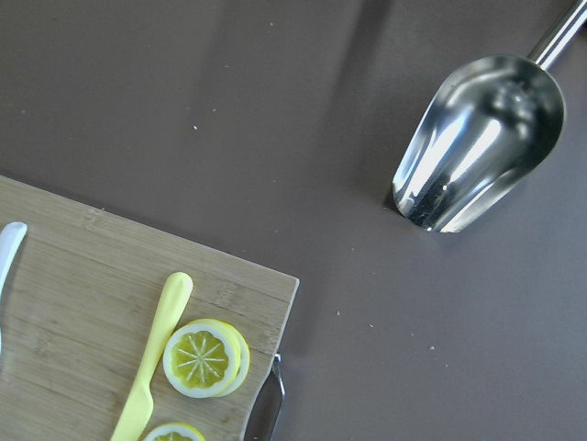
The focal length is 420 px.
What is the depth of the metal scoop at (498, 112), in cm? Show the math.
Actual size ≈ 9.6 cm
Edges: (456, 70), (544, 158)
Size in the image = sqrt((544 - 456)^2 + (158 - 70)^2) = 124 px
Distance = focal length * actual size / size in the image = 420 * 9.6 / 124 = 32.5 cm
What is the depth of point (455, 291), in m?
0.353
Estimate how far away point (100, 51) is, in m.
0.400
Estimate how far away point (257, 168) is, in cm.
37.7
